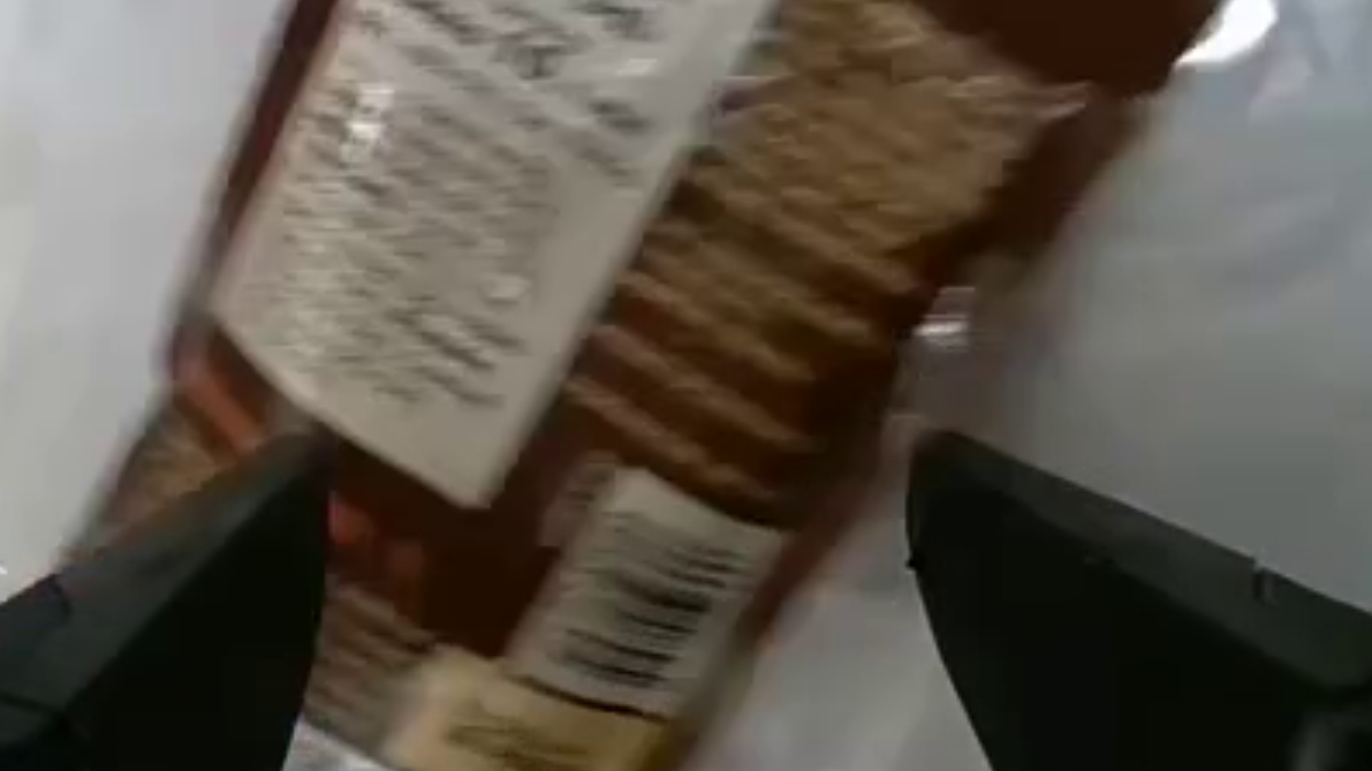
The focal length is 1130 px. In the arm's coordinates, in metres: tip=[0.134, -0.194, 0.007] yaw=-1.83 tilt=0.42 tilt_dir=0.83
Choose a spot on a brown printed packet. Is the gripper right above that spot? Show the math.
Brown printed packet: at (606, 285)
Where the gripper would land: (656, 450)
Error right in the image ≈ -0.006 m
Error up in the image ≈ 0.016 m
Image right, in the arm's axes = (cos(yaw), sin(yaw)) = (cos(-1.83), sin(-1.83)) = (-0.256, -0.967)
Image up, in the arm's axes = (-sin(yaw), cos(yaw)) = (0.967, -0.256)
Move = error right · image right + error up · image up = -0.006 · (-0.256, -0.967) + 0.016 · (0.967, -0.256) = (0.017, 0.002) m
Target = tip + move = (0.134, -0.194) + (0.017, 0.002) = (0.151, -0.192) m
Distance to move = √(0.017² + 0.002²) = 0.017 m
Lined up (within 0.02 m)? 0.017 < 0.02, so yes
